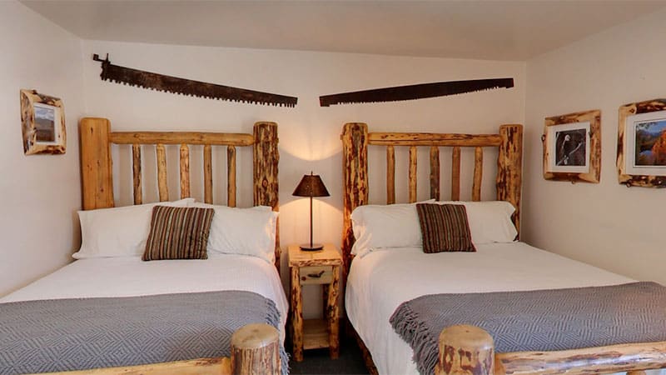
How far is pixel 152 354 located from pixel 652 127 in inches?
101

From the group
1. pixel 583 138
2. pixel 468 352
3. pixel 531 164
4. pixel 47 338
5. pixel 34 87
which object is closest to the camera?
pixel 468 352

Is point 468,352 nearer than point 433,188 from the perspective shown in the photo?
Yes

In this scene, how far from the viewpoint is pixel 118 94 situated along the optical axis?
2652mm

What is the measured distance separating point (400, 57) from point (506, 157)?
43.9 inches

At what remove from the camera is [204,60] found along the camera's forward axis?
2.74 m

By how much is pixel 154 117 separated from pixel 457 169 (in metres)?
2.25

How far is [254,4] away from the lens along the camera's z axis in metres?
2.01

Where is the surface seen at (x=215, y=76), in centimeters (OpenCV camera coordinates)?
(-84, -79, 275)

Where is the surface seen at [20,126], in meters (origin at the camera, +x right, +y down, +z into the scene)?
(-1.59, -0.31, 1.96)

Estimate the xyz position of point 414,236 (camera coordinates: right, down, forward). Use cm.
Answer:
(53, 32, 253)

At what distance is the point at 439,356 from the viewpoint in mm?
1020

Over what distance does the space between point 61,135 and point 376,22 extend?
6.53ft

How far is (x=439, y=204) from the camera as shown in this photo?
2631 millimetres

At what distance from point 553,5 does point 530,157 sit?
4.47 ft

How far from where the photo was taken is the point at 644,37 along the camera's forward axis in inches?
84.7

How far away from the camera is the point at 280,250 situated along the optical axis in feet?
9.20

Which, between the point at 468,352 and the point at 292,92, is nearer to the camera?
the point at 468,352

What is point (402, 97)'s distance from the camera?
296 centimetres

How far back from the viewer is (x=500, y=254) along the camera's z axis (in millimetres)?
2408

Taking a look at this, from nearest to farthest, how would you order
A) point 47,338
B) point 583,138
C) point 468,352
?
point 468,352 → point 47,338 → point 583,138

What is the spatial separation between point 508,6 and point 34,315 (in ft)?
8.19
